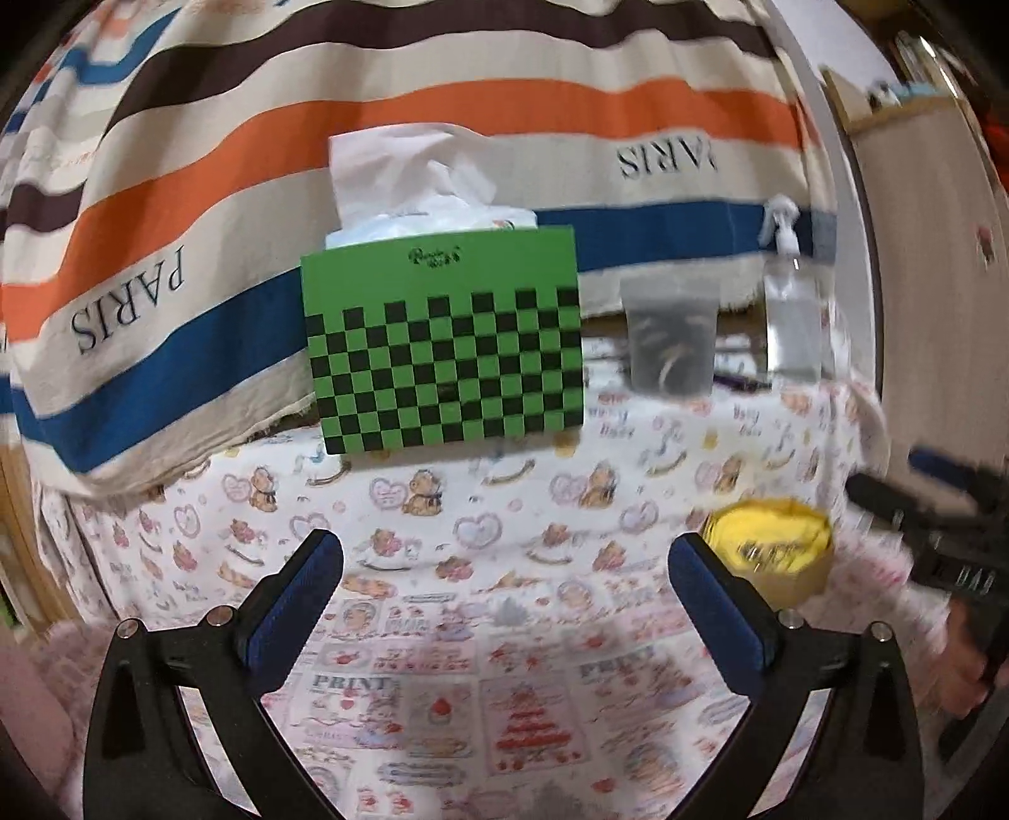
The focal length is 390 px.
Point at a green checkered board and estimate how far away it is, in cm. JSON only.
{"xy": [464, 348], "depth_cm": 23.1}
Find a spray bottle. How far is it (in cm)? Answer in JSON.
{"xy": [789, 294], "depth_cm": 32.4}
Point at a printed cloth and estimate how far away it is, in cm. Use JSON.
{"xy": [208, 217], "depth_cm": 19.5}
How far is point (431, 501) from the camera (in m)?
0.275
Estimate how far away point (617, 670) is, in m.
0.202
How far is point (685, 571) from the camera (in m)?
0.094
